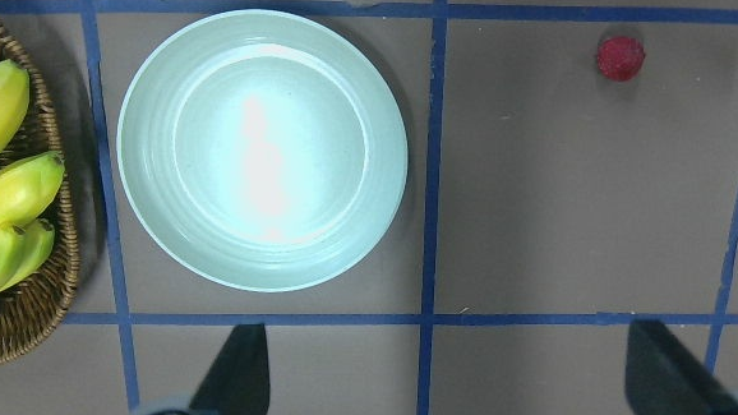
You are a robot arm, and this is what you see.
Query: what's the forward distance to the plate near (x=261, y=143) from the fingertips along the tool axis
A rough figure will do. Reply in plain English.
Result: For the fingertips to be even with the plate near (x=261, y=143), the arm must advance 11 inches.
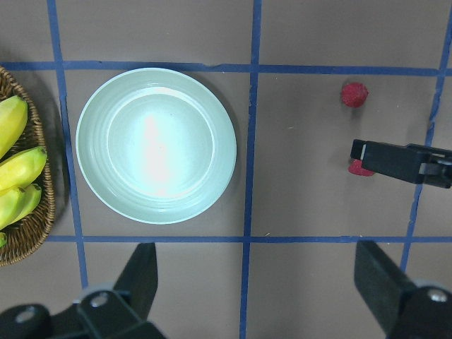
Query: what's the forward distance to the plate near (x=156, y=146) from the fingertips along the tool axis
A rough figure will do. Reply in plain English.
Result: For the fingertips to be even with the plate near (x=156, y=146), the arm must advance 11 inches.
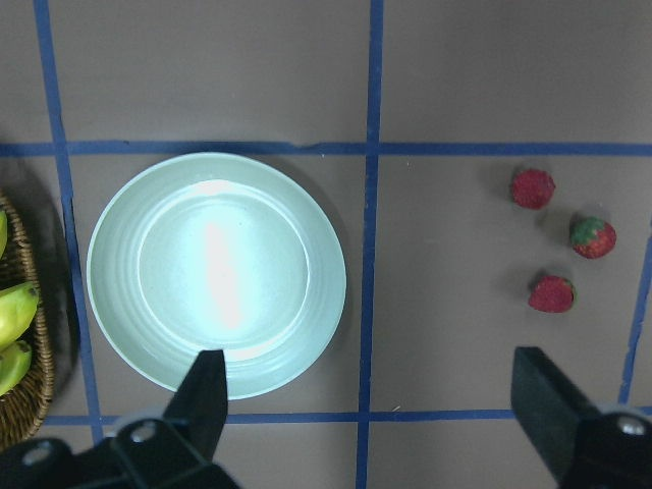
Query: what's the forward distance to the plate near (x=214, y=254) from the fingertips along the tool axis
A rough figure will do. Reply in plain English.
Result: For the fingertips to be even with the plate near (x=214, y=254), the arm must advance 9 inches.
